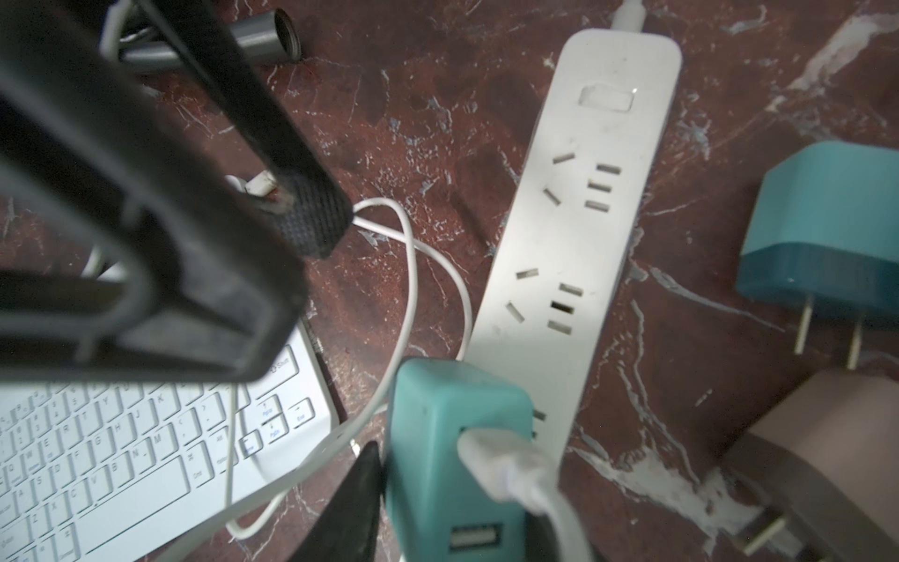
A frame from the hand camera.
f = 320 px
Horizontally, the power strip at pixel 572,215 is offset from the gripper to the right.
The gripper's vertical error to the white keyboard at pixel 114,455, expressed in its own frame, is 7.6 cm down.
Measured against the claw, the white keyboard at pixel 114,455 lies left.
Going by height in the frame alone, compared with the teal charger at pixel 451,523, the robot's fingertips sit higher.
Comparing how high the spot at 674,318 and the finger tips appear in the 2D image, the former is higher.
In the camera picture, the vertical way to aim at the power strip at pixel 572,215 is up.
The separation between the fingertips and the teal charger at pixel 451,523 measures 2.8 cm.
